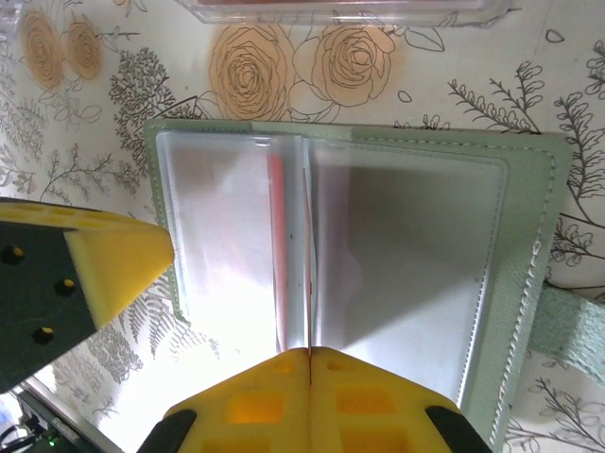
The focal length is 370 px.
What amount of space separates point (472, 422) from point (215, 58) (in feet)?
0.52

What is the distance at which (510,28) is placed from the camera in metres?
0.09

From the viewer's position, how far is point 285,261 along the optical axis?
0.458 ft

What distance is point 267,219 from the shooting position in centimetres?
13.6

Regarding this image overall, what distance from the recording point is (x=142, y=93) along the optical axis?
0.555 feet

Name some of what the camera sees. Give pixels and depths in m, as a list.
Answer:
- holder [529,284]: 0.100 m

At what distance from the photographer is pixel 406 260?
0.12 m

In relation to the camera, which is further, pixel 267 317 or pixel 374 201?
pixel 267 317

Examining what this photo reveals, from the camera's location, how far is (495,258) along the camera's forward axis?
0.10m

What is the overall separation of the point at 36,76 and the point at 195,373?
198 millimetres

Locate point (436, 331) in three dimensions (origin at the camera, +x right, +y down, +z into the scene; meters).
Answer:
(0.042, 0.034, 0.119)

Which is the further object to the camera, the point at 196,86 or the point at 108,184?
the point at 108,184

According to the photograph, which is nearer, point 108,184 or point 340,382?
point 340,382

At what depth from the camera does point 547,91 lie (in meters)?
0.09

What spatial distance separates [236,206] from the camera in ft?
0.46

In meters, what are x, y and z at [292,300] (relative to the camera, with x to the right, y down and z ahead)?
(-0.005, 0.029, 0.145)

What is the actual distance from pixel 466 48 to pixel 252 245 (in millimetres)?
96

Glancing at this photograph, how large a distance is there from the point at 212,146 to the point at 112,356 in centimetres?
21.8
